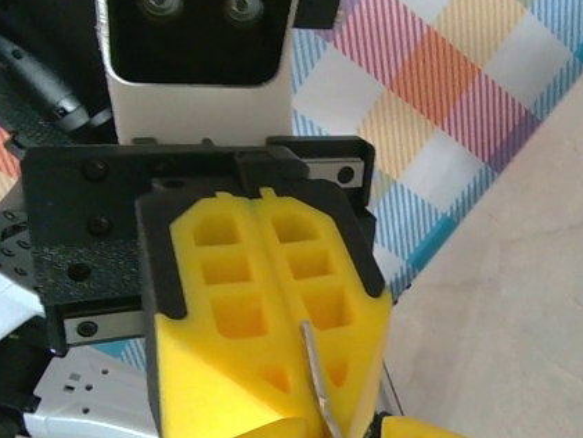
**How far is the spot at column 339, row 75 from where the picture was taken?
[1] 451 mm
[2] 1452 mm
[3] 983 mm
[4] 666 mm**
[4]

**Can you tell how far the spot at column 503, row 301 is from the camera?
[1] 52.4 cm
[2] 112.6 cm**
[1]

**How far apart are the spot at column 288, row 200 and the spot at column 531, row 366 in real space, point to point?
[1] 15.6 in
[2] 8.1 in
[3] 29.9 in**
[1]

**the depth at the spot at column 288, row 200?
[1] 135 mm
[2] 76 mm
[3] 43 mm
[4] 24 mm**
[1]

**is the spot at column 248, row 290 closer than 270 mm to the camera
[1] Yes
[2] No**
[1]

